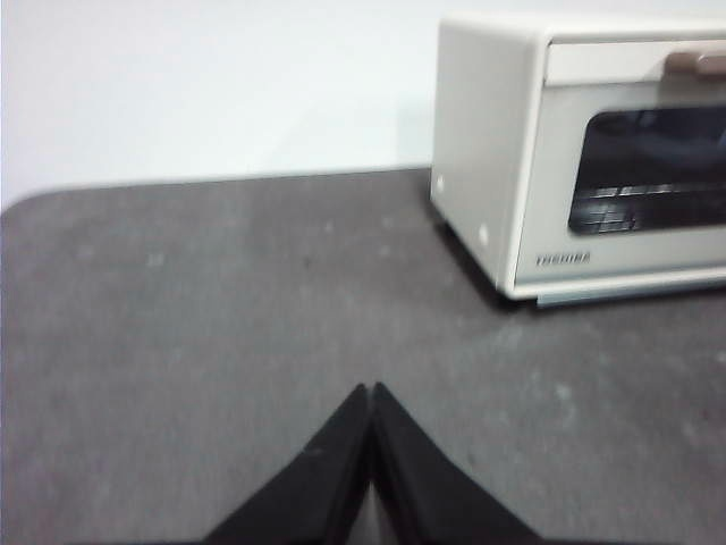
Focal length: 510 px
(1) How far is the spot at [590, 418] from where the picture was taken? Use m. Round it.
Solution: It's 0.31 m away.
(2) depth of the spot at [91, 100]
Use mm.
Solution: Roughly 642 mm.
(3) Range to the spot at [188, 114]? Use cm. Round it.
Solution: I'd estimate 67 cm.
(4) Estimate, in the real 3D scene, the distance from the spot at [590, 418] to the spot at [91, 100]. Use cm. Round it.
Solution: ~66 cm
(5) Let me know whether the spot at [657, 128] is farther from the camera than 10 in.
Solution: yes
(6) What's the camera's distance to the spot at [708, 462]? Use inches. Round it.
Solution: It's roughly 11 in from the lens.
